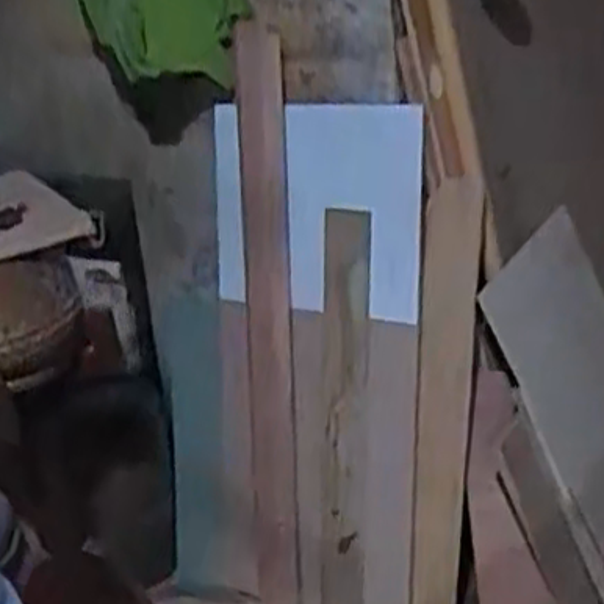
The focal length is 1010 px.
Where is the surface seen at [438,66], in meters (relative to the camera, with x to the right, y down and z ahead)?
(0.178, -0.300, 1.351)

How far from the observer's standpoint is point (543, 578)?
177.8cm

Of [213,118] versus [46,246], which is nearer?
[46,246]

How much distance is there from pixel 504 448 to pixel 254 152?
666 millimetres

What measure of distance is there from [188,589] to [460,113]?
3.615 feet

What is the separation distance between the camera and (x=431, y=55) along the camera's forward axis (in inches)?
52.86

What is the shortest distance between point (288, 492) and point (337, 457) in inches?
5.02

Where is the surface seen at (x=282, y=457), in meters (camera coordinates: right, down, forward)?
(-0.036, 0.284, 1.829)

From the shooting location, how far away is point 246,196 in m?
1.70

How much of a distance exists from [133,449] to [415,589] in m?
0.58

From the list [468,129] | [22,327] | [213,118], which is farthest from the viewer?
[213,118]

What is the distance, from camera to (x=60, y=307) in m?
1.39

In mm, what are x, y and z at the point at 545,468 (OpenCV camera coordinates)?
(432, 294, 1758)

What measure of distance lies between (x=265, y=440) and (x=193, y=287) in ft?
1.01

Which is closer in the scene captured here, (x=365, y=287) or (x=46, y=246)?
(x=46, y=246)

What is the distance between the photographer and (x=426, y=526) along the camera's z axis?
186.4 cm

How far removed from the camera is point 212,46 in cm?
158.4

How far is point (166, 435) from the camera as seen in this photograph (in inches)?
78.18

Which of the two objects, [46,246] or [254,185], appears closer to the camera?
[46,246]

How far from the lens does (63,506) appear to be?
165.3cm

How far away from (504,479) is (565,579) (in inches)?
8.56

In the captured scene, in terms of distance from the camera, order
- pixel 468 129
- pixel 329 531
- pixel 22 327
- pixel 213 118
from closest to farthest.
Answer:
pixel 22 327
pixel 468 129
pixel 213 118
pixel 329 531

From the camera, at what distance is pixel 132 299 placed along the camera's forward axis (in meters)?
1.96
